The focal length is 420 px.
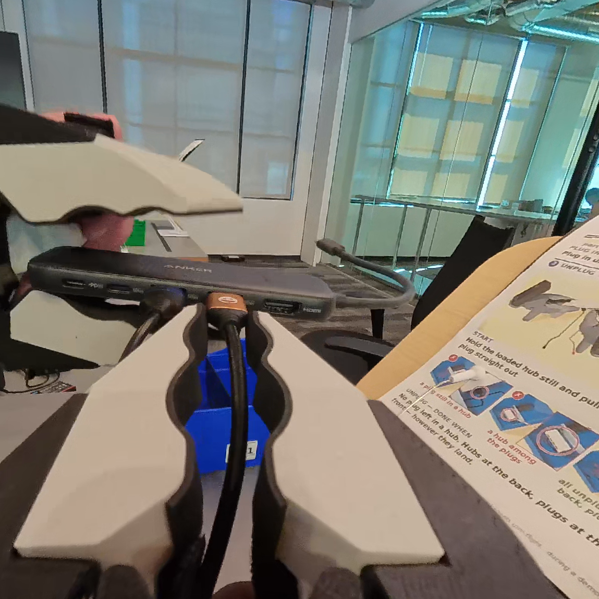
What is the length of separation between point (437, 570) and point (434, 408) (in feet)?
0.91

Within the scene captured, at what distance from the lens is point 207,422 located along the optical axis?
0.47 m

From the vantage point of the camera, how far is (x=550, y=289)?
13.79 inches

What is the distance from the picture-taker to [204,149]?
5.08 meters

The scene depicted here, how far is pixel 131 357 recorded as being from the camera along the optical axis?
0.325 feet

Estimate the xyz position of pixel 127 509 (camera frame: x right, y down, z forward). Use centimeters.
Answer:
(-2.8, 3.5, 6.1)

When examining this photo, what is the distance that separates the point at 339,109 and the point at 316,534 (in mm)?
5494

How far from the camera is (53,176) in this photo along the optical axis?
145mm

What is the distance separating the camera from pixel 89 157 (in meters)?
0.14

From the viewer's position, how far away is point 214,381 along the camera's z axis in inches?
24.87

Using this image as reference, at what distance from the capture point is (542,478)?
0.26m

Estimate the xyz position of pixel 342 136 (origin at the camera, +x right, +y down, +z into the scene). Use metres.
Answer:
(0.398, -1.849, 5.407)

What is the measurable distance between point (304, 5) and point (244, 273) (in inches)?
229.79

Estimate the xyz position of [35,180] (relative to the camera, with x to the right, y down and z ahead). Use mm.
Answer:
(-97, -43, 145)

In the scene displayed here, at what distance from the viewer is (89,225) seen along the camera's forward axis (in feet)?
0.60
